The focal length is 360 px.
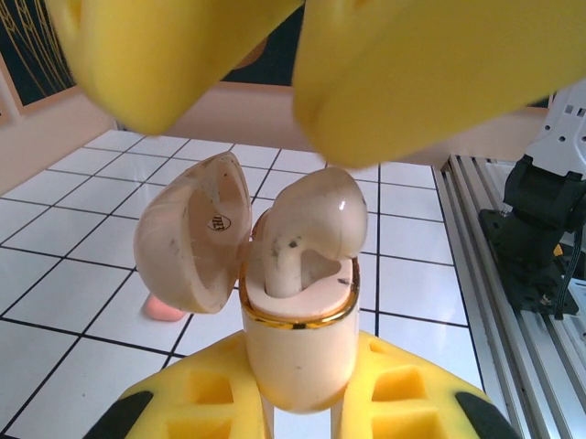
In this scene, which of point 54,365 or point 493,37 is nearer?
point 493,37

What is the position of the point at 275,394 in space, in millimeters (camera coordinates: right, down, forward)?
(-3, 31, 65)

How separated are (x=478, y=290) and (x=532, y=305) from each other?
0.187 feet

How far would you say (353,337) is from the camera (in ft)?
0.216

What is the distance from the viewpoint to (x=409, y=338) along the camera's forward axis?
1.243 ft

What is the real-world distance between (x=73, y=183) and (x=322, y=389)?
679 millimetres

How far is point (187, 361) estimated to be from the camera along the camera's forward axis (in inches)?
2.85

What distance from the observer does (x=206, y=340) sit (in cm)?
37.2

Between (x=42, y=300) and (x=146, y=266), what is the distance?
43.6 cm

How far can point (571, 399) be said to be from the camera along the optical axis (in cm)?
33.1

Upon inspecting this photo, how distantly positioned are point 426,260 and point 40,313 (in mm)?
466

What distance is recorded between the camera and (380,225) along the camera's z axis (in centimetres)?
54.2

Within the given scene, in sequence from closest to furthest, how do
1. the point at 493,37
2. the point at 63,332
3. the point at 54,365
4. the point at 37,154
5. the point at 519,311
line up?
the point at 493,37
the point at 54,365
the point at 63,332
the point at 519,311
the point at 37,154

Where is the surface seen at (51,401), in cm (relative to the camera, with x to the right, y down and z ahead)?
(-21.2, 15.9, 31.7)

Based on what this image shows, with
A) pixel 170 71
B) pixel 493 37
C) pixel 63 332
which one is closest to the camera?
pixel 493 37

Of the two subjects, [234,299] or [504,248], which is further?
[504,248]

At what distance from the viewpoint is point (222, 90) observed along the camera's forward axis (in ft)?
2.527

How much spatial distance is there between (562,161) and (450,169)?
359 mm

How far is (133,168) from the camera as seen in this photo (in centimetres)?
66.4

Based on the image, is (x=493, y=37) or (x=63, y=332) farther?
(x=63, y=332)

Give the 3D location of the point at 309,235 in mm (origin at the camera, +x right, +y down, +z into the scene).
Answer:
(3, 2, 58)

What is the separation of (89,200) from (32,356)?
0.941 ft

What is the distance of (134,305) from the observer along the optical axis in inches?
16.00
